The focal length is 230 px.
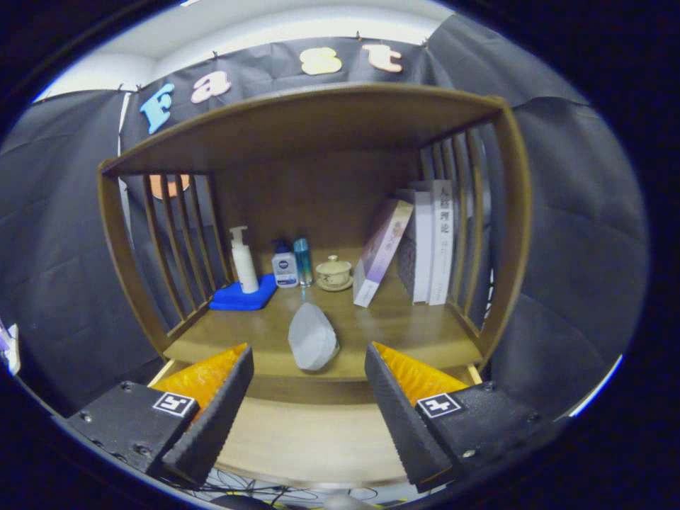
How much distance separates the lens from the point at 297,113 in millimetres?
232

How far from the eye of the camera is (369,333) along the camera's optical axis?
0.361 meters

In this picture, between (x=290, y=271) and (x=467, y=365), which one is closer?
(x=467, y=365)

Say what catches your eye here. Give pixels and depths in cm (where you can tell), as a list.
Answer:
- blue cloth (238, 297): 47.2 cm
- lidded cup (333, 273): 51.5 cm
- white pump bottle (243, 261): 50.5 cm
- wooden countertop (411, 333): 34.6 cm
- drawer (305, 443)

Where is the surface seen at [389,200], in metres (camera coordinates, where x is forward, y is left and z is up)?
(0.468, -0.107, 0.134)

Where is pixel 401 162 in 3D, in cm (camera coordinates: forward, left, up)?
(49.4, -15.6, 25.4)

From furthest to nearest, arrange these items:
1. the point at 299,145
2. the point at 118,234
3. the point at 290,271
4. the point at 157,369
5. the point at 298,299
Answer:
the point at 157,369
the point at 290,271
the point at 298,299
the point at 299,145
the point at 118,234

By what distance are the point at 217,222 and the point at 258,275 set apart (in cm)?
20.2

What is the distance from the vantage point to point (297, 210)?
54.1 centimetres

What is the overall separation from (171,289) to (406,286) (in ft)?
1.630

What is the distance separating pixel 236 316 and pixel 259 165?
41.4 cm

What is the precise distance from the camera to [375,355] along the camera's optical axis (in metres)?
0.124

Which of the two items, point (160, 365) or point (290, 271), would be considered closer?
point (290, 271)

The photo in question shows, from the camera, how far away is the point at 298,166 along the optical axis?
1.649 feet

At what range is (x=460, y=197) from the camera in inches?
12.64

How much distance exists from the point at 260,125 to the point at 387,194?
1.146ft

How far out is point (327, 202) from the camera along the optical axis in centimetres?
53.3

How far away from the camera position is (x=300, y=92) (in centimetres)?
17.7
